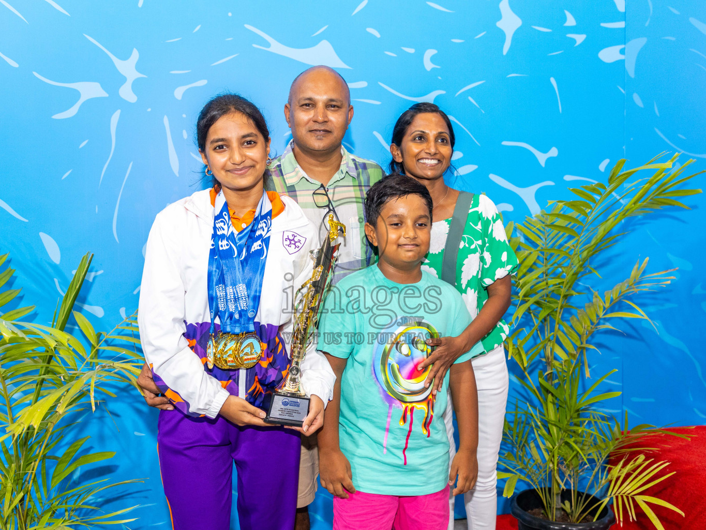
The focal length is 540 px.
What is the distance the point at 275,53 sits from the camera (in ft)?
7.02

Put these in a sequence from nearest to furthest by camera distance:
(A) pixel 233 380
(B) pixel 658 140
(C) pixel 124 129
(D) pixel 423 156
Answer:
(A) pixel 233 380 < (D) pixel 423 156 < (C) pixel 124 129 < (B) pixel 658 140

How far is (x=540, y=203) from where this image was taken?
95.6 inches

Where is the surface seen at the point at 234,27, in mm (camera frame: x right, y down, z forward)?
(-463, -928, 2116)

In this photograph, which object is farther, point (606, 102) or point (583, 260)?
point (606, 102)

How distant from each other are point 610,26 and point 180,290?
2.20 metres

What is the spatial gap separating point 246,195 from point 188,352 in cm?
44

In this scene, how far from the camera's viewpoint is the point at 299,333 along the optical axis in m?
1.41

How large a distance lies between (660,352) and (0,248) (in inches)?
114

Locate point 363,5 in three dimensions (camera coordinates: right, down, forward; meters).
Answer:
(0.04, -1.05, 2.18)

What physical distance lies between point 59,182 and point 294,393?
4.48ft

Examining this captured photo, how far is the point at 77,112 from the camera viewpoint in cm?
206

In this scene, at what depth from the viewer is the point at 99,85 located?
81.3 inches

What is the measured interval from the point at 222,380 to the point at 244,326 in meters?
0.15

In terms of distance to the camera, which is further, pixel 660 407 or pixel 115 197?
pixel 660 407

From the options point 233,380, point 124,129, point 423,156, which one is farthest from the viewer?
point 124,129

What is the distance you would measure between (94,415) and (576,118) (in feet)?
7.92

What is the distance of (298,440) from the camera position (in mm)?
1475

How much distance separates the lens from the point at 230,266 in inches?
54.0

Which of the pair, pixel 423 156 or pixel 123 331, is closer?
pixel 423 156

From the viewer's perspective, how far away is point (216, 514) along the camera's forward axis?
1413mm

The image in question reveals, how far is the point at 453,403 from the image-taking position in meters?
1.62

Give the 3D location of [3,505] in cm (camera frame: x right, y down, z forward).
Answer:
(-111, 77, 174)
